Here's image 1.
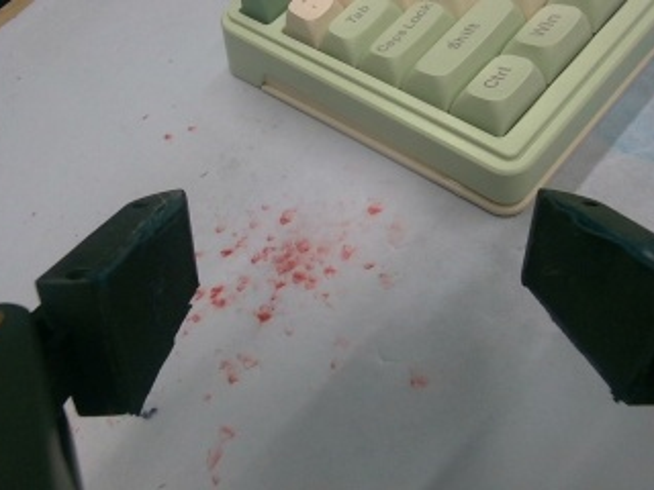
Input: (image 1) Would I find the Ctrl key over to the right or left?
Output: right
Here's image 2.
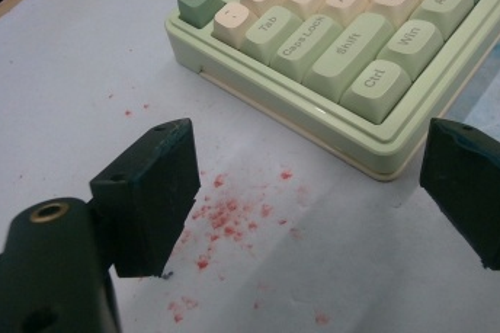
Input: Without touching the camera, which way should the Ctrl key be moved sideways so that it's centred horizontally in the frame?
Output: left
